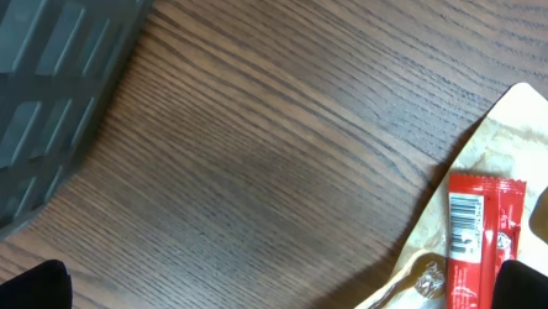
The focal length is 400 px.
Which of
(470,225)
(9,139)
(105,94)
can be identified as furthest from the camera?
(105,94)

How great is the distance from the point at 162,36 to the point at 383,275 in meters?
0.18

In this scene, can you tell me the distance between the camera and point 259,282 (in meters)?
0.24

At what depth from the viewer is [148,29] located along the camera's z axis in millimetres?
224

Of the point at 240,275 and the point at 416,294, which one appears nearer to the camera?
the point at 416,294

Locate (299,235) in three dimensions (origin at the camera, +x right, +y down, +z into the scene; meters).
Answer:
(0.014, 0.046, 0.231)

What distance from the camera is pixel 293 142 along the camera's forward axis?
0.23 m

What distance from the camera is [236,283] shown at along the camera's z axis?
0.781 feet

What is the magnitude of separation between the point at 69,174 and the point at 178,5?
0.12 meters

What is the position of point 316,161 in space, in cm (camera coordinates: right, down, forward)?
(2.4, 0.4, 22.5)

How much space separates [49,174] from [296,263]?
14.1cm

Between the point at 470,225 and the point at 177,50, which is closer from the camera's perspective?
the point at 470,225

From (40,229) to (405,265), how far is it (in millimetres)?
216

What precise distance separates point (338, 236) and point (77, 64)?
6.27 inches

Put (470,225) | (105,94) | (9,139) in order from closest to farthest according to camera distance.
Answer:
(9,139) → (470,225) → (105,94)

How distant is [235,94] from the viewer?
0.22 m

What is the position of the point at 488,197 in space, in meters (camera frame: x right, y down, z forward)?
(0.103, 0.021, 0.193)

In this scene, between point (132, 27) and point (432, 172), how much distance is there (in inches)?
7.08

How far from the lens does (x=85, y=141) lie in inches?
9.05

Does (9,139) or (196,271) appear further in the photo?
(196,271)

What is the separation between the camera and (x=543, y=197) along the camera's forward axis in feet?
0.65

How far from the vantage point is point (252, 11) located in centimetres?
21.8

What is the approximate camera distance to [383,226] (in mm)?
227
